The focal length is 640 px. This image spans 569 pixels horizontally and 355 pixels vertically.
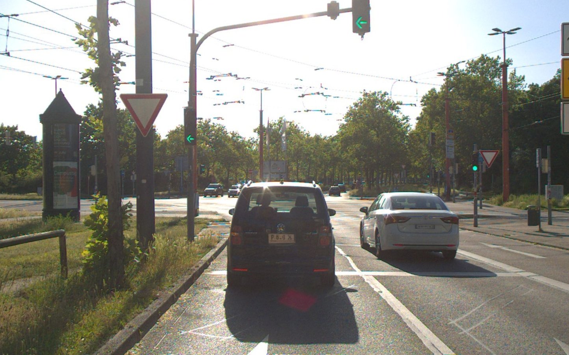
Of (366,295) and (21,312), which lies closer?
(21,312)

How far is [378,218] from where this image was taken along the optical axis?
1467cm

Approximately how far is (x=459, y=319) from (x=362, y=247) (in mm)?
9329

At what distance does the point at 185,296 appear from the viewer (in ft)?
29.5

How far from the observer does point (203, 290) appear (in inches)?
382

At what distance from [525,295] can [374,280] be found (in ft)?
8.09

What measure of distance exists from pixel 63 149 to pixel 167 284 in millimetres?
19267

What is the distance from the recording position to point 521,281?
1077 centimetres

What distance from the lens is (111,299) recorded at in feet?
25.4

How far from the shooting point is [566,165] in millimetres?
69472

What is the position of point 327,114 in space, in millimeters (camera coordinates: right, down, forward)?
(2409, -3353, 35704)

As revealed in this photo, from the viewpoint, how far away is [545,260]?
13.9 meters

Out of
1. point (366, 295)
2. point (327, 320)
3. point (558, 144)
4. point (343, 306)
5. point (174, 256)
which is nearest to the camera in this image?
point (327, 320)

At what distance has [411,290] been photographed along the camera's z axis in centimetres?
975

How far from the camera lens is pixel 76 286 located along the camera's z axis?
28.3ft

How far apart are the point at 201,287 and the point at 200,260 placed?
2.45m

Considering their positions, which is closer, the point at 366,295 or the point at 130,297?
the point at 130,297

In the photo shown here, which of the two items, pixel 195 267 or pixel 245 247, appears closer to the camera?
pixel 245 247

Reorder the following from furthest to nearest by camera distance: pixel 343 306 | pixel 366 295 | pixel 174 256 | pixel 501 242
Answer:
pixel 501 242 > pixel 174 256 > pixel 366 295 > pixel 343 306

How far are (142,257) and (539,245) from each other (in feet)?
40.1

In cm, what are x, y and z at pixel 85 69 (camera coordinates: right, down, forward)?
(-287, -149, 924)

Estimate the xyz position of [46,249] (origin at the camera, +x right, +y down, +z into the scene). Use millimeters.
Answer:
(-5741, 1674, 15454)

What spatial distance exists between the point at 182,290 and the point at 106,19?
386cm
